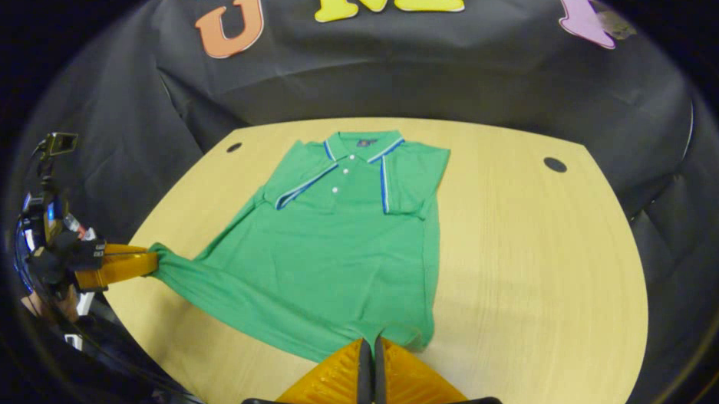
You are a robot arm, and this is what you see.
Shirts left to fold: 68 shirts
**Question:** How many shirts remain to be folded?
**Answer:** 68 shirts

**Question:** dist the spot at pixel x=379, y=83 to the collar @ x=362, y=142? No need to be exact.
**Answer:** Approximately 0.20 m.

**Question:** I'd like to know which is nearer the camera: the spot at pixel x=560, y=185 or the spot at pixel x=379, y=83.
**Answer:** The nearer one is the spot at pixel x=560, y=185.

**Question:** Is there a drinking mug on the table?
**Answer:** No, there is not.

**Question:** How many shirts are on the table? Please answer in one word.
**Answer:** One

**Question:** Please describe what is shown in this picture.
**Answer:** A green short-sleeved polo shirt lies on a light wooden table in front of black sheeting, while robotic grippers with orange-yellow fingers are positioned at its lower edge.

